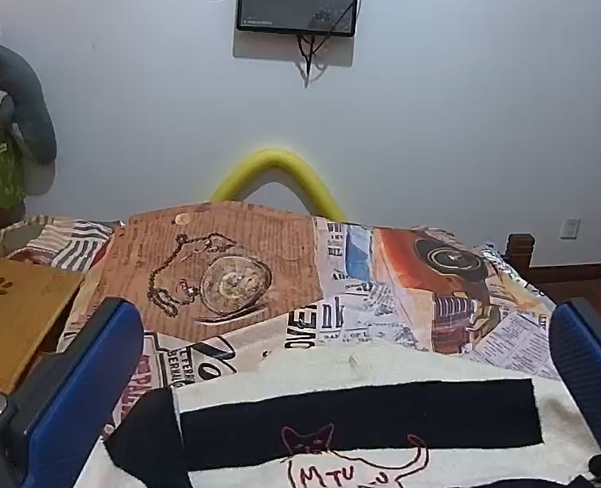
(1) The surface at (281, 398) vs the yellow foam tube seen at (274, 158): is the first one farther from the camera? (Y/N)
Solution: N
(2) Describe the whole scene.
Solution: This is an indoor view of a surface covered with printed fabric, in front of a plain pale wall. A white cloth with a dark band lies in the foreground between two blue gripper fingers. A curved yellow tube stands behind the covered surface, and a brown panel-like object is at the left.
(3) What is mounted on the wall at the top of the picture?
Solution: It is a flat black screen, with cables hanging below it.
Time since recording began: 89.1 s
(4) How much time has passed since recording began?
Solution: 89.1 seconds
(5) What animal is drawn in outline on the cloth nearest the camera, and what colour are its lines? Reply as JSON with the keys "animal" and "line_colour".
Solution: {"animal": "cat", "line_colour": "red"}
